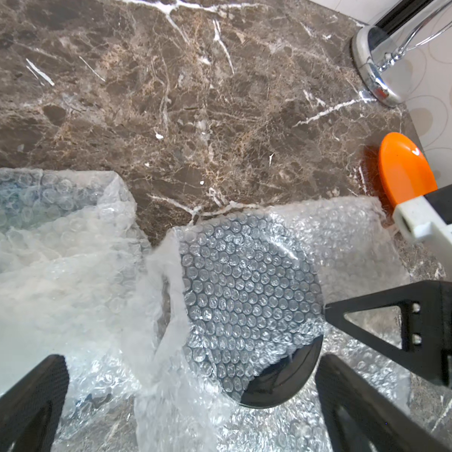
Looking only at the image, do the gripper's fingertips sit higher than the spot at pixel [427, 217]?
no
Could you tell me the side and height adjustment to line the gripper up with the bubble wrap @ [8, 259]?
left by 9.9 centimeters, up by 1.1 centimeters
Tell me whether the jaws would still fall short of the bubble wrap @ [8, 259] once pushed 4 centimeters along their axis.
yes
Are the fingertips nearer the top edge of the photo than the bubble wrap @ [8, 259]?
no
